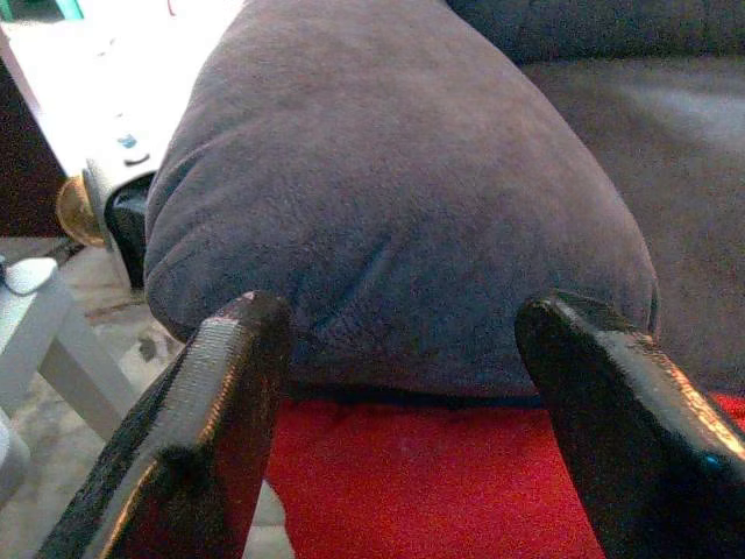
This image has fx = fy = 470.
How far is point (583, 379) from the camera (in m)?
0.077
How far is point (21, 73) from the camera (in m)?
0.803
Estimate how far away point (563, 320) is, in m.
0.086
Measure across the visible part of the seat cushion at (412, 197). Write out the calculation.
Real size ≈ 22.7 cm
Opposite edges: (149, 197), (621, 197)
Size in pixels = 621 - 149 = 472 px
